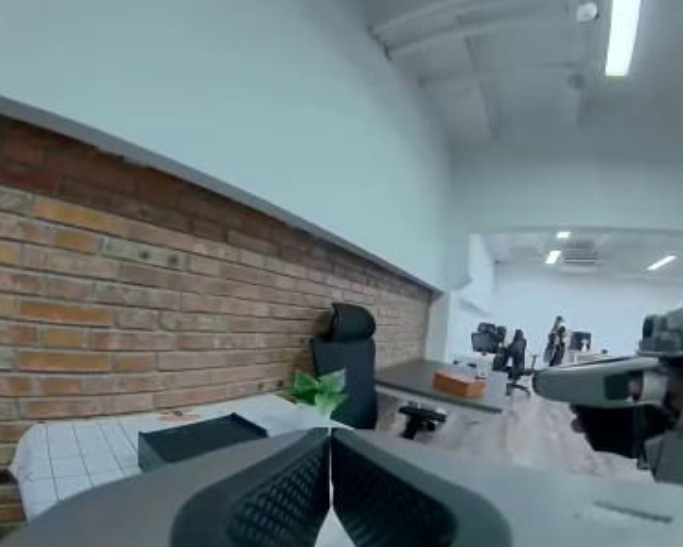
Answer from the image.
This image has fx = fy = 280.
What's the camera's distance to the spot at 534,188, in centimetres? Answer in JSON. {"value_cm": 244.9}
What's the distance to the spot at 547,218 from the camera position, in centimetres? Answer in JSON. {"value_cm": 234.0}
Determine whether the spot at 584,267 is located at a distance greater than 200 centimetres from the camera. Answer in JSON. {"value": true}
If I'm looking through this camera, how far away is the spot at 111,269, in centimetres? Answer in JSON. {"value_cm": 57.5}
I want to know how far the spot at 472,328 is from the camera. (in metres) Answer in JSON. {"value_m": 4.994}
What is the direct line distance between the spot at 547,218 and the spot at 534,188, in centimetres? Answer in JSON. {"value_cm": 33.6}
